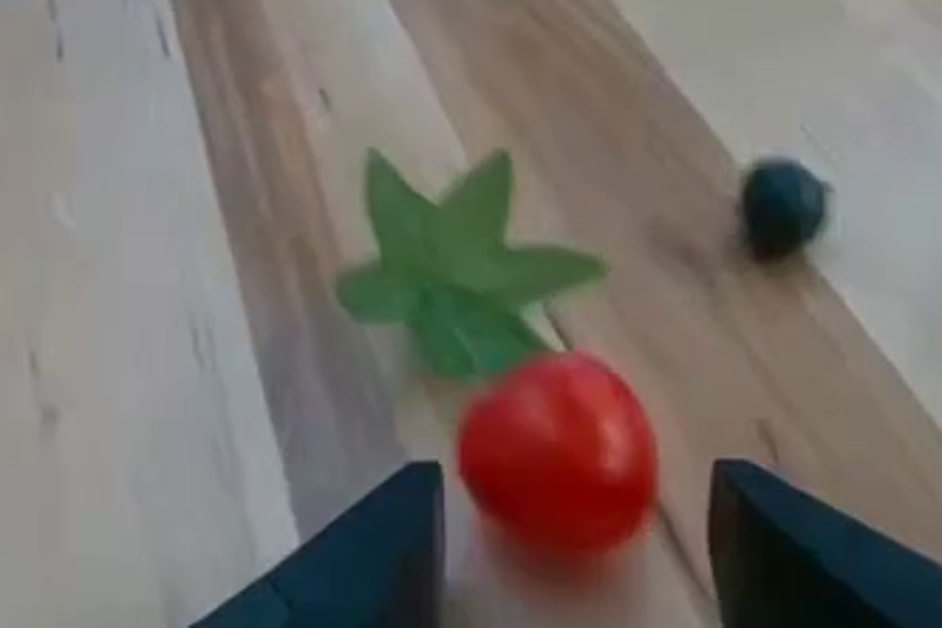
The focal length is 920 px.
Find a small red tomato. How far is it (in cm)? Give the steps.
Pixel: (558, 454)
Endpoints: (503, 376), (624, 546)
Size in the image = √((624 - 503)² + (546 - 376)²) = 209 px
True size ≈ 2.5 cm
Distance = focal length · true size / size in the image = 920 · 2.5 / 209 = 11.0 cm
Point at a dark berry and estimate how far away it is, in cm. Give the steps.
Pixel: (785, 205)
Endpoints: (783, 157), (783, 258)
Size in the image = 258 - 157 = 101 px
True size ≈ 1.6 cm
Distance = focal length · true size / size in the image = 920 · 1.6 / 101 = 14.6 cm
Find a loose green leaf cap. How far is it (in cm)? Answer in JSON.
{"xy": [468, 272], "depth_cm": 14.4}
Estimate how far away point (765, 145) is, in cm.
16.1
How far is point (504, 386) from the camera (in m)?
0.112
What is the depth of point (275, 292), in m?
0.144
